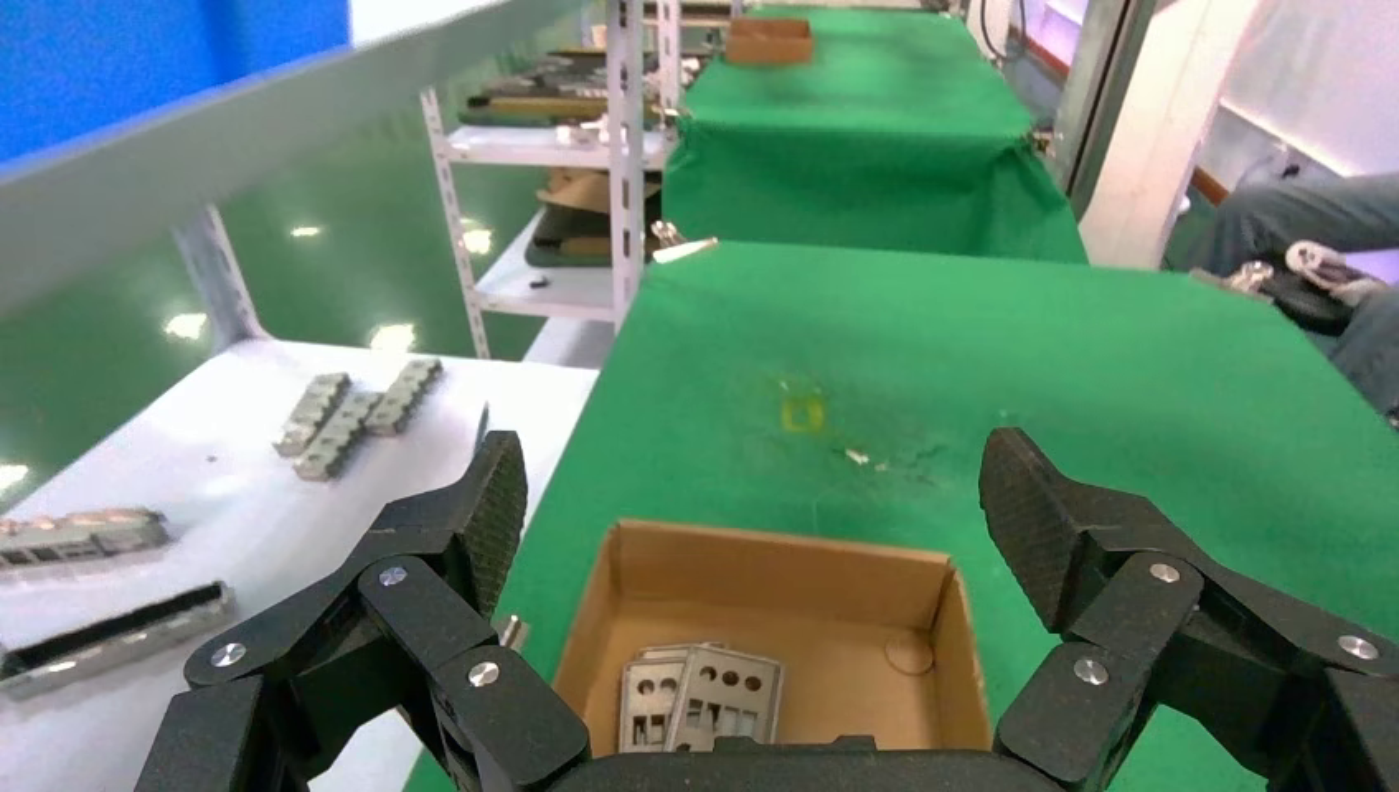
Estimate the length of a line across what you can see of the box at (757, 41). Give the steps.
True size ≈ 18.0 cm
Edge pixels: (726, 41), (812, 41)
Size in the image = 812 - 726 = 86 px
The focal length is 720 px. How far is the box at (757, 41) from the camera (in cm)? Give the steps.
Depth = focal length · true size / size in the image = 720 · 18.0 / 86 = 150.7 cm
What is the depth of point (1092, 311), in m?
0.661
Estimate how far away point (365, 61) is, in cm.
23.9
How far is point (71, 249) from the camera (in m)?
0.153
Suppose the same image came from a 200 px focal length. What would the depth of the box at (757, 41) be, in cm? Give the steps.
Depth = focal length · true size / size in the image = 200 · 18.0 / 86 = 41.9 cm
